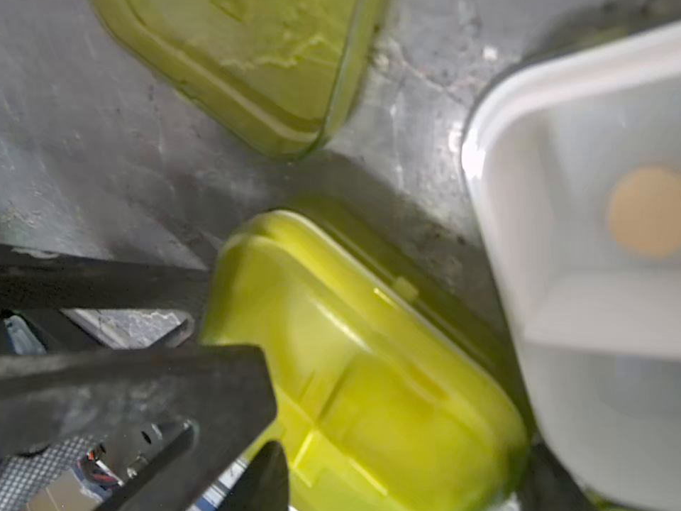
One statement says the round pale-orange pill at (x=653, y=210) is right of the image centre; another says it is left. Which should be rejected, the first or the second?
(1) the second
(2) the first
(1) the second
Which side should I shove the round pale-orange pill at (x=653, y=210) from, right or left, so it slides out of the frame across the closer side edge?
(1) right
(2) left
(2) left
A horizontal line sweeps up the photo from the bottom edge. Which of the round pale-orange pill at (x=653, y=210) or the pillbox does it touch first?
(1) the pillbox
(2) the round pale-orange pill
(1) the pillbox
